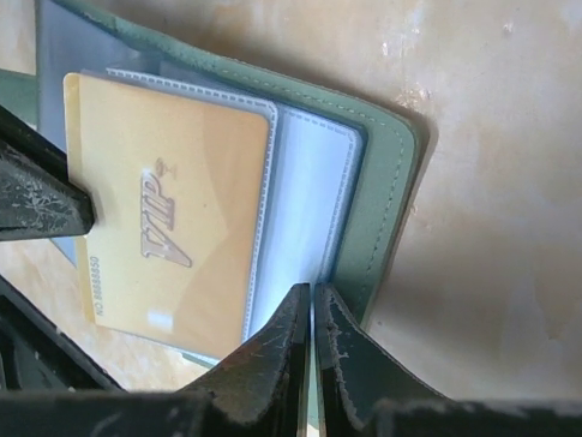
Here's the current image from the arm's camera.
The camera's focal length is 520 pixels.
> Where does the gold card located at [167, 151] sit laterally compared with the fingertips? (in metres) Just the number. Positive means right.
-0.039
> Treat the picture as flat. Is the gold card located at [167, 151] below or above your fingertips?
above
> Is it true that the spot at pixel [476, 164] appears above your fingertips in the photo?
yes
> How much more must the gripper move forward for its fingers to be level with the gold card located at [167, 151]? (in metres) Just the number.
0.023
